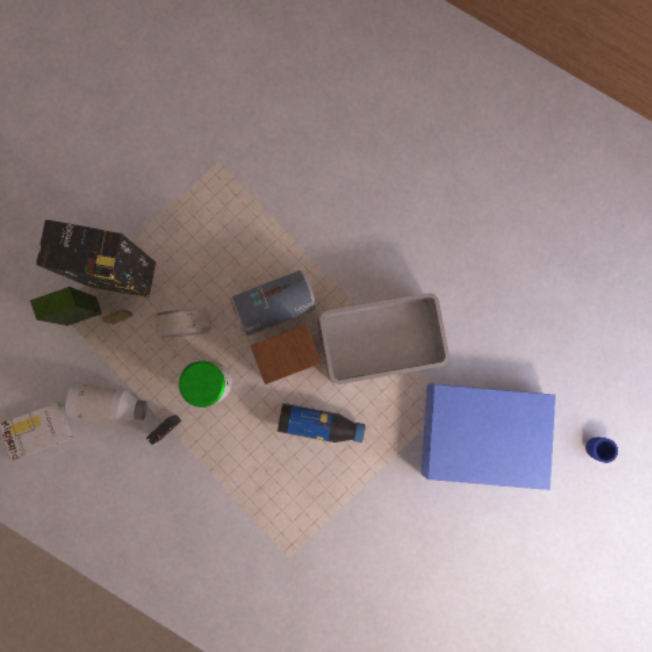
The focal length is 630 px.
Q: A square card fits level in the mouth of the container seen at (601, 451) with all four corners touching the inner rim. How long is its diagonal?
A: 3.0 centimetres
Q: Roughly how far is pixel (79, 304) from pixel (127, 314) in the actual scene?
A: 9.0 centimetres
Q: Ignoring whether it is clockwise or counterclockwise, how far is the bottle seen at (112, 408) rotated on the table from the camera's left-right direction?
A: 9°
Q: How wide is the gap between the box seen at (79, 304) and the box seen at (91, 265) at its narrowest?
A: 1.3 centimetres
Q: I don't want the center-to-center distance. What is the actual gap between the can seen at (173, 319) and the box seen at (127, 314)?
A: 4.4 centimetres
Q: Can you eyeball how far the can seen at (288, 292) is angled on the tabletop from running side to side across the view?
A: 22°
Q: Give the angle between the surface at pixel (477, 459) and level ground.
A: 0°
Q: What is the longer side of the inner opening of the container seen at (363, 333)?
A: 17.1 centimetres
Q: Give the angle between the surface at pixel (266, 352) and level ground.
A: 0°
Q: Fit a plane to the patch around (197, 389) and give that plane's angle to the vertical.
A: 90°
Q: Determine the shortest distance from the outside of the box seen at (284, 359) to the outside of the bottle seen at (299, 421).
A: 3.8 centimetres
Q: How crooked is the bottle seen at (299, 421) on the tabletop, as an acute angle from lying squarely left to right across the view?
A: 10°
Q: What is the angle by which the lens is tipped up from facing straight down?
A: 5°
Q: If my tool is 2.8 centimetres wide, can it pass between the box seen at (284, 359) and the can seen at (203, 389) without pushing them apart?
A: Yes
